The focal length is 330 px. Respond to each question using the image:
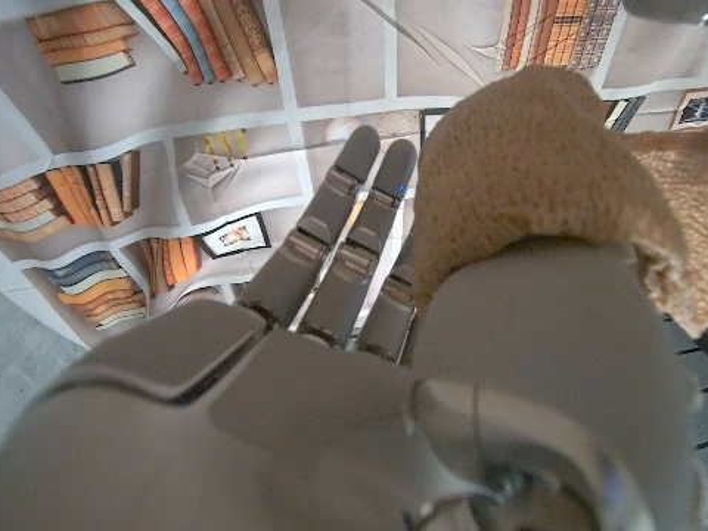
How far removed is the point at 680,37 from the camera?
47.4 cm

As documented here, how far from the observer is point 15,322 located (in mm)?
770

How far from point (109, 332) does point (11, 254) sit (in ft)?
0.676

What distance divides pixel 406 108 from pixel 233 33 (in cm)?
24.5

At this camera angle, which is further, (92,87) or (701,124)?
(701,124)

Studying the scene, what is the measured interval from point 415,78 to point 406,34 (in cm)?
5.3

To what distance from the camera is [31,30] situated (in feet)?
1.456

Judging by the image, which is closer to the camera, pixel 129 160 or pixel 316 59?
pixel 316 59

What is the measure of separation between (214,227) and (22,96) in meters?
0.255

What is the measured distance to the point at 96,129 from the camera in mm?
510

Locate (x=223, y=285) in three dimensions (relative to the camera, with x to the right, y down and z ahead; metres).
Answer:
(-0.261, 0.039, 0.715)

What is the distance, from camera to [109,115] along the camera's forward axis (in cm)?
50.1

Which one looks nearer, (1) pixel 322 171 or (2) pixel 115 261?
(1) pixel 322 171

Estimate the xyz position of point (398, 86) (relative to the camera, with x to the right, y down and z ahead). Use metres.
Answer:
(0.071, -0.248, 0.495)

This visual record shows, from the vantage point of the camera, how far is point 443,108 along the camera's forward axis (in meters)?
0.519

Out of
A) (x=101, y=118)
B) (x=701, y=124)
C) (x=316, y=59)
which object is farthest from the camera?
(x=701, y=124)

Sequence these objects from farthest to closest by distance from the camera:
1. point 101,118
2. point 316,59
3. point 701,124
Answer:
point 701,124 > point 101,118 > point 316,59

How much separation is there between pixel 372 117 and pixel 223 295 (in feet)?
1.511

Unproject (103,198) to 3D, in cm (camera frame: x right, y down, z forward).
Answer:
(-38.0, -9.5, 57.0)

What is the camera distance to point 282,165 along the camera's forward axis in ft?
1.741

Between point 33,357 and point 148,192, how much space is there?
0.560m

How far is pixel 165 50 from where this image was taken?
46.5 centimetres

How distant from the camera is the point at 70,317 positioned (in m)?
0.717
